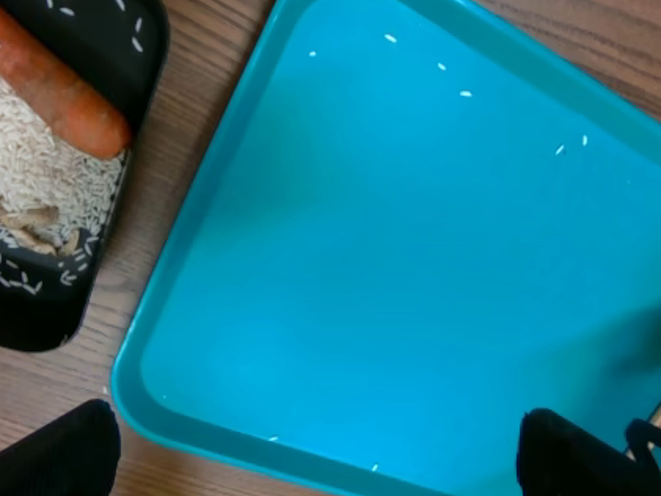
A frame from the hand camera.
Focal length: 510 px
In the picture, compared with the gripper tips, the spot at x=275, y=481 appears lower.
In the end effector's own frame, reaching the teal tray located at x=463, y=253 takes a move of 89 mm to the right, 69 mm down and 211 mm forward.
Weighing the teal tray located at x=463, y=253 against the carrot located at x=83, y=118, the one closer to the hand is the carrot.
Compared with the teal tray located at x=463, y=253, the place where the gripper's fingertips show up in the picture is lower.
